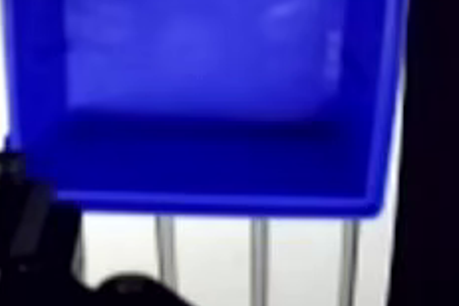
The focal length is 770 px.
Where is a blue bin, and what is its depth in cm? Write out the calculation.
Location: (205, 64)
Opposite edges: (9, 80), (396, 86)
Size in the image = √((396 − 9)² + (86 − 80)²) = 387 px
Real size ≈ 16.8 cm
Distance from the camera = focal length × real size ÷ size in the image = 770 × 16.8 ÷ 387 = 33.4 cm
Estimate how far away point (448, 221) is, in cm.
139.1
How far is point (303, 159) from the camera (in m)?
0.35
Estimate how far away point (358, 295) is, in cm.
41.2
